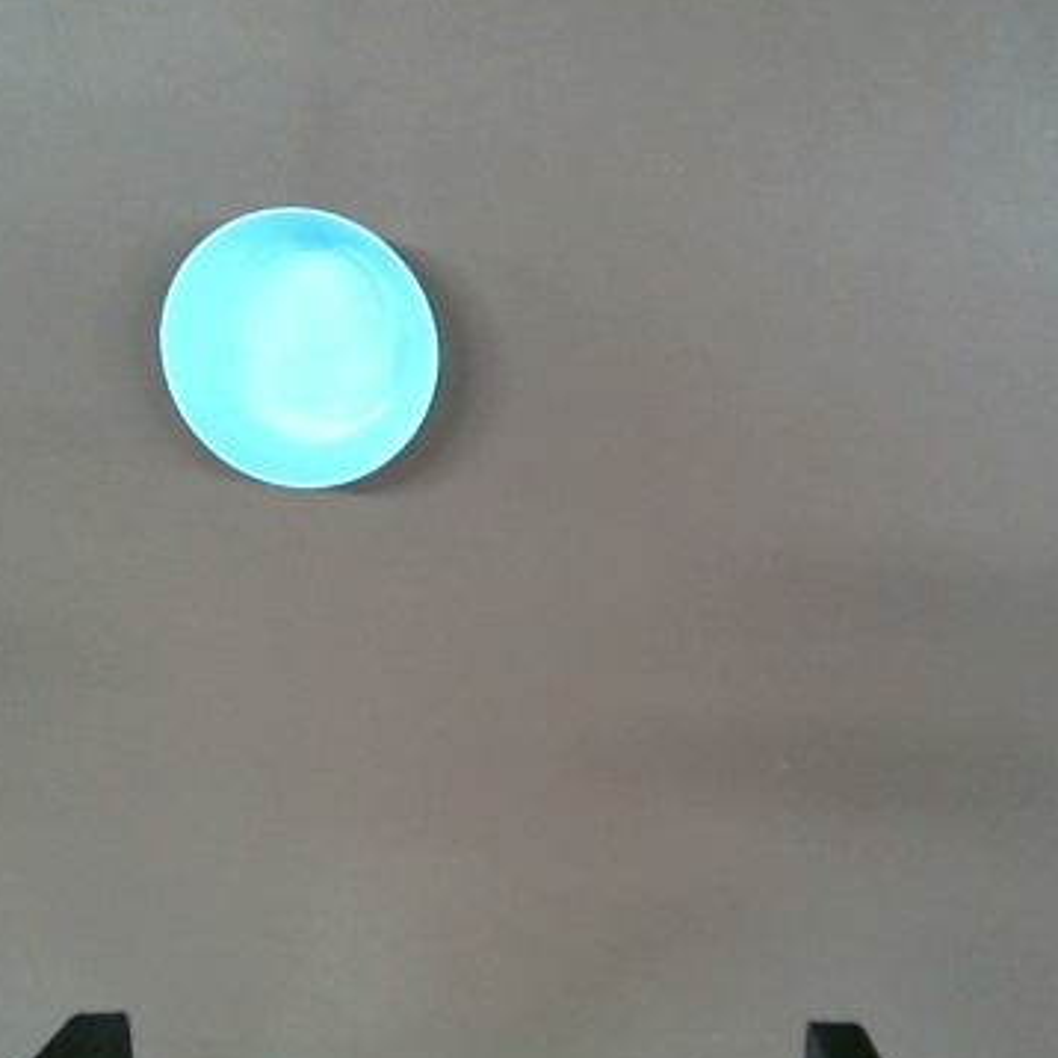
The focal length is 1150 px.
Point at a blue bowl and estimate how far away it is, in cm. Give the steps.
Pixel: (302, 347)
Endpoints: (197, 246), (402, 450)
Size in pixels = sqrt((402 - 197)^2 + (450 - 246)^2) = 289 px
Real size: about 12.2 cm
Distance = focal length * real size / size in pixels = 1150 * 12.2 / 289 = 48.5 cm
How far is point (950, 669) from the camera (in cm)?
60.3
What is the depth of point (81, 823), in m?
0.616
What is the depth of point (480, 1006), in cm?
66.2
